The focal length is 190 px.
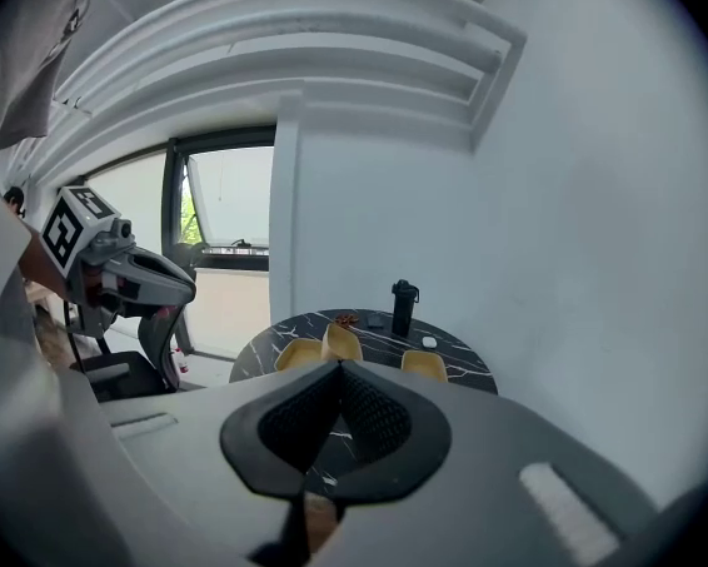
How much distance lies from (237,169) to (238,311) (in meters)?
1.03

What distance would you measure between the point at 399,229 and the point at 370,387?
0.90 metres

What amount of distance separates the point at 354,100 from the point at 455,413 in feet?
3.89

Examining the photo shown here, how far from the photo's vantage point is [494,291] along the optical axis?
77.1 cm

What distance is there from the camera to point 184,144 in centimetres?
78.6

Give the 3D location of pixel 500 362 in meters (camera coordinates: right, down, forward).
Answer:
(0.638, 0.350, 0.686)

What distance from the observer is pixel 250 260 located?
108.3cm

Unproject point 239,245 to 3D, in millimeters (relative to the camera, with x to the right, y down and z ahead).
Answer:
(-910, -290, 1319)

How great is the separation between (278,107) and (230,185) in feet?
2.19

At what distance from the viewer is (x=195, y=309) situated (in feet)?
3.88

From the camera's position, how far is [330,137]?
0.76m

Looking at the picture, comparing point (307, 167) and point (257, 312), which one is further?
point (257, 312)

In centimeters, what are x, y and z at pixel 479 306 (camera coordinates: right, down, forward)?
(63.9, 12.2, 87.1)

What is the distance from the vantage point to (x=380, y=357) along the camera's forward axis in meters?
0.60

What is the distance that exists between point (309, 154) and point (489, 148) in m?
0.91

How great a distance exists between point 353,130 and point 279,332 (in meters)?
1.00

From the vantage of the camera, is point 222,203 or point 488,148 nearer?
point 488,148

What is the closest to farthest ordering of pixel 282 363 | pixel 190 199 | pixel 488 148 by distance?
pixel 282 363 → pixel 488 148 → pixel 190 199

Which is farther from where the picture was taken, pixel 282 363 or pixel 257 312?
pixel 257 312

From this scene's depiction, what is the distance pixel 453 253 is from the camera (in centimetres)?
95.6

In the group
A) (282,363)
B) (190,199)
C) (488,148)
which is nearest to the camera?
(282,363)

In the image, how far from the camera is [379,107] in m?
0.74

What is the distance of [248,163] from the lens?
1021mm
